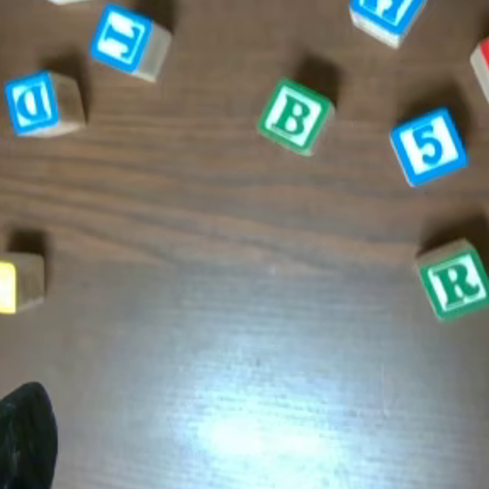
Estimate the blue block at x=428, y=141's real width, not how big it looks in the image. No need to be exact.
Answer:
About 3 centimeters
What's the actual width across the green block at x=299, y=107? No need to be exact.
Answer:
About 3 centimeters
